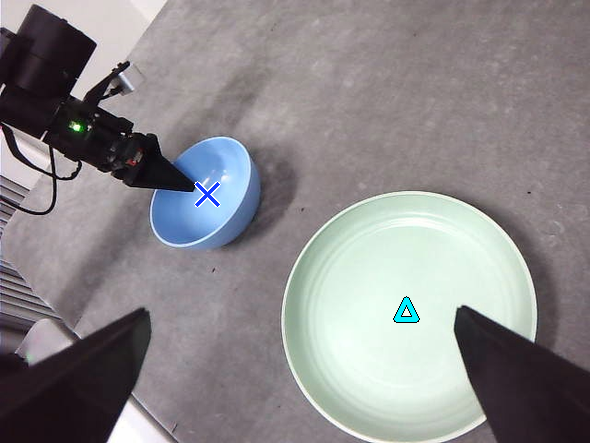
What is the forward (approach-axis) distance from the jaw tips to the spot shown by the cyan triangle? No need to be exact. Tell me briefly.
Roughly 19 cm.

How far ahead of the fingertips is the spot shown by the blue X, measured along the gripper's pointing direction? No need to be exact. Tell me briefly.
About 38 cm, forward only.

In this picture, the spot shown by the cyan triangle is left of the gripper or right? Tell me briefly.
Right for the spot shown by the cyan triangle.

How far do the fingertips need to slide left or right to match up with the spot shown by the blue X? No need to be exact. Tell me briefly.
Maybe 11 cm left.

